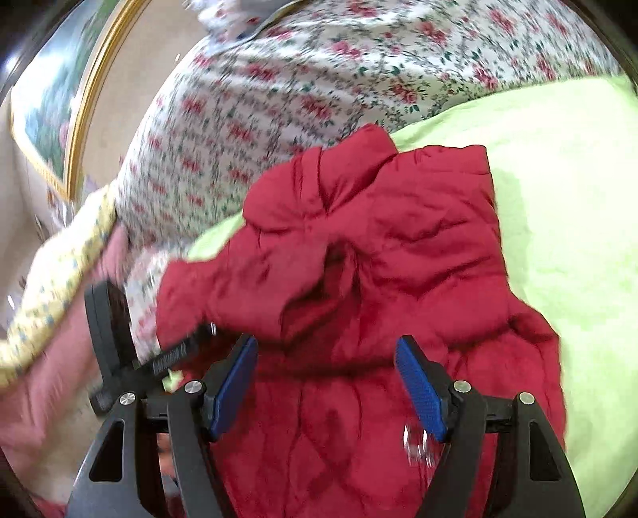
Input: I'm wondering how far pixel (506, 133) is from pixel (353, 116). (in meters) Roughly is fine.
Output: Somewhere around 0.24m.
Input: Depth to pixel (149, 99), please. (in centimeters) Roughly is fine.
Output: About 43cm.
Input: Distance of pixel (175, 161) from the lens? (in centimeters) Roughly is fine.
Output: 42cm from the camera.
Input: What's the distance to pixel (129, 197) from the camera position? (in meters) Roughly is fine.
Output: The camera is 0.52m from pixel (129, 197).
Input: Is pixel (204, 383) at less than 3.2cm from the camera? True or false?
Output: false
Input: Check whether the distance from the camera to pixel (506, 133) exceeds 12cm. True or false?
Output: true
